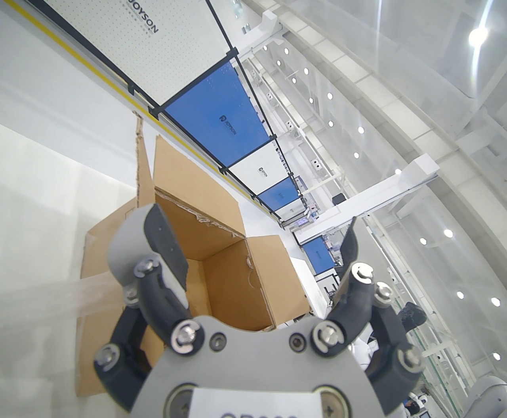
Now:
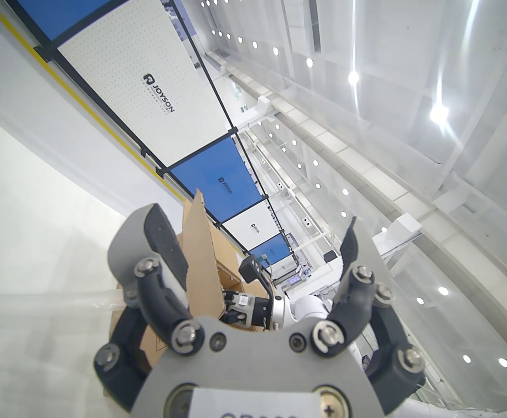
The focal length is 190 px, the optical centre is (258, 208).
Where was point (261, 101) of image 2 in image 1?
[266, 17]
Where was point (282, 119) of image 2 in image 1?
[292, 41]
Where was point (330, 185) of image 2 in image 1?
[344, 122]
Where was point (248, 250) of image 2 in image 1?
[257, 194]
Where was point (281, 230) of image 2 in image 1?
[290, 173]
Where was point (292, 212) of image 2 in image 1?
[302, 154]
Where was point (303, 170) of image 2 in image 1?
[315, 106]
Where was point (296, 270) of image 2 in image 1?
[304, 212]
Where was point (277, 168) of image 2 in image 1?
[286, 104]
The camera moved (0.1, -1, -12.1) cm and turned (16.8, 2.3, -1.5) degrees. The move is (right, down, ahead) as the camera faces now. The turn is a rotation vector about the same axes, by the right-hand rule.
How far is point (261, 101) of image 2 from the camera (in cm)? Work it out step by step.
Match in image 1: (266, 17)
Lens distortion: too large to triangulate
Depth by eye ~ 765.8 cm
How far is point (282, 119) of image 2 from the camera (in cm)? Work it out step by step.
Match in image 1: (292, 41)
Lens distortion: too large to triangulate
Depth by eye ~ 796.6 cm
